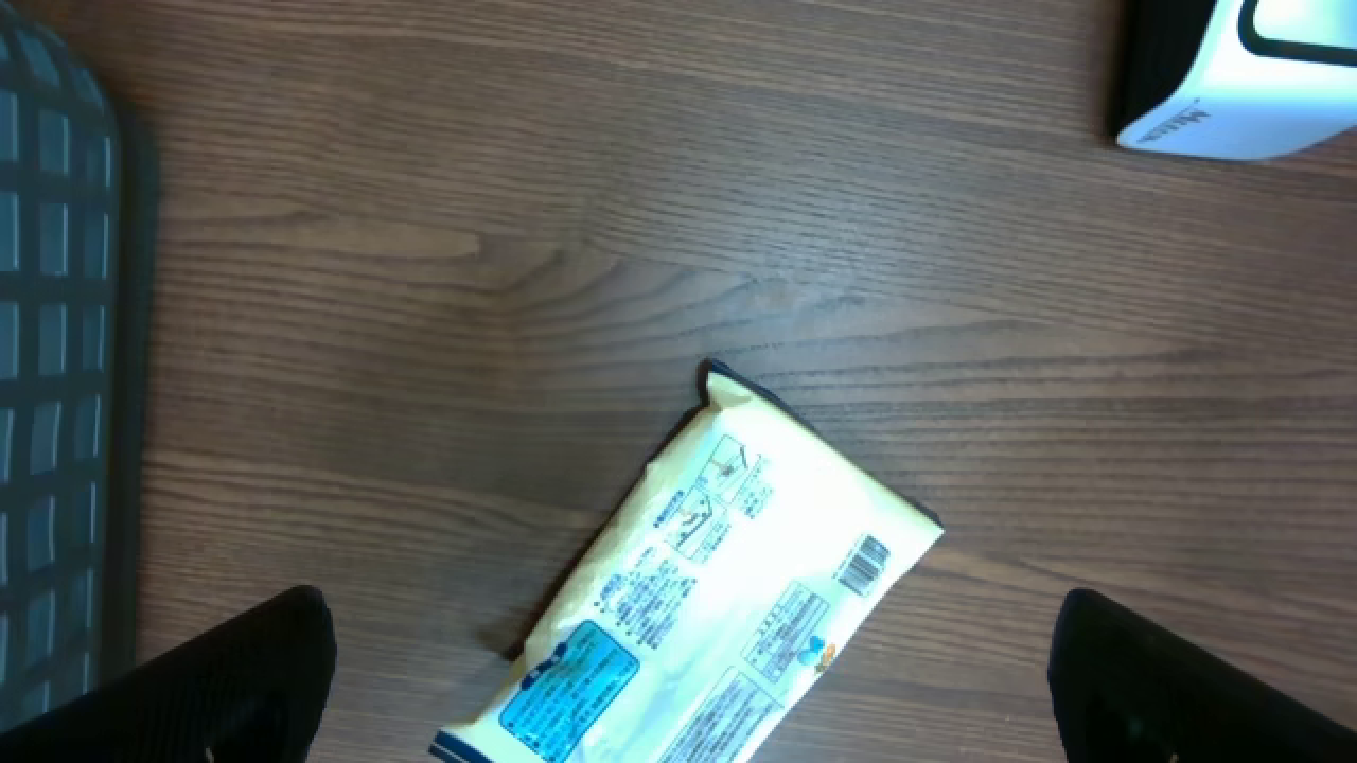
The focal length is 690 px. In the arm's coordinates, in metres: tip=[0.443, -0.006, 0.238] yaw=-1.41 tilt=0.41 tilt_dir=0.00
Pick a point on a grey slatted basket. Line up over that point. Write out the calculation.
Grey slatted basket: pixel (77, 157)
Spot straight below the gripper: (644, 425)
Error right in the picture ≈ -0.214 m
Error up in the picture ≈ 0.107 m
Picture right, in the arm's axes = (cos(yaw), sin(yaw)) = (cos(-1.41), sin(-1.41)) = (0.160, -0.987)
Picture up, in the arm's axes = (-sin(yaw), cos(yaw)) = (0.987, 0.160)
Move = error right × picture right + error up × picture up = -0.214 × (0.160, -0.987) + 0.107 × (0.987, 0.160) = (0.071, 0.228) m
New position = tip + move = (0.443, -0.006) + (0.071, 0.228) = (0.514, 0.222) m
Distance to move = √(0.071² + 0.228²) = 0.239 m
Lined up already (within 0.02 m)? 0.239 ≥ 0.02, so no
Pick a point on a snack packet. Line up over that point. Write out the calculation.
Snack packet: pixel (755, 547)
Spot straight below the gripper: (644, 425)
Error right in the picture ≈ 0.051 m
Error up in the picture ≈ -0.054 m
Picture right, in the arm's axes = (cos(yaw), sin(yaw)) = (cos(-1.41), sin(-1.41)) = (0.160, -0.987)
Picture up, in the arm's axes = (-sin(yaw), cos(yaw)) = (0.987, 0.160)
Move = error right × picture right + error up × picture up = 0.051 × (0.160, -0.987) + (-0.054) × (0.987, 0.160) = (-0.045, -0.059) m
New position = tip + move = (0.443, -0.006) + (-0.045, -0.059) = (0.398, -0.065) m
Distance to move = √((-0.045)² + (-0.059)²) = 0.074 m
Lined up already (within 0.02 m)? 0.074 ≥ 0.02, so no
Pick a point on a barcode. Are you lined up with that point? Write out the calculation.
Barcode: pixel (864, 569)
Spot straight below the gripper: (644, 425)
Error right in the picture ≈ 0.099 m
Error up in the picture ≈ -0.061 m
Picture right, in the arm's axes = (cos(yaw), sin(yaw)) = (cos(-1.41), sin(-1.41)) = (0.160, -0.987)
Picture up, in the arm's axes = (-sin(yaw), cos(yaw)) = (0.987, 0.160)
Move = error right × picture right + error up × picture up = 0.099 × (0.160, -0.987) + (-0.061) × (0.987, 0.160) = (-0.044, -0.107) m
New position = tip + move = (0.443, -0.006) + (-0.044, -0.107) = (0.399, -0.113) m
Distance to move = √((-0.044)² + (-0.107)²) = 0.116 m
Lined up (within 0.02 m)? 0.116 ≥ 0.02, so no
